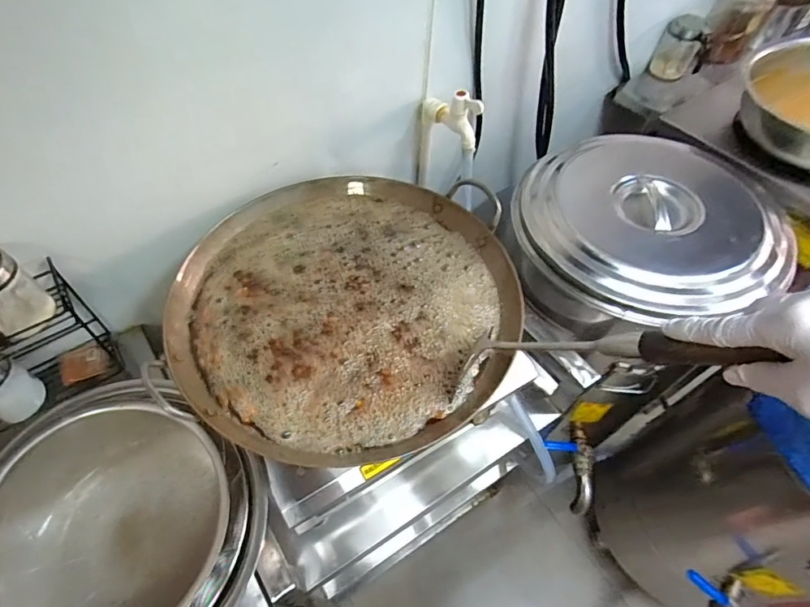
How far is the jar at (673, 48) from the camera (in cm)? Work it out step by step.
Edge pixels: (695, 14), (663, 81)
Real size ≈ 15.8 cm
Size in pixels = √((695 - 663)² + (81 - 14)²) = 74 px
Focal length ≈ 460 px
Depth = focal length × real size / size in pixels = 460 × 15.8 / 74 = 98.2 cm
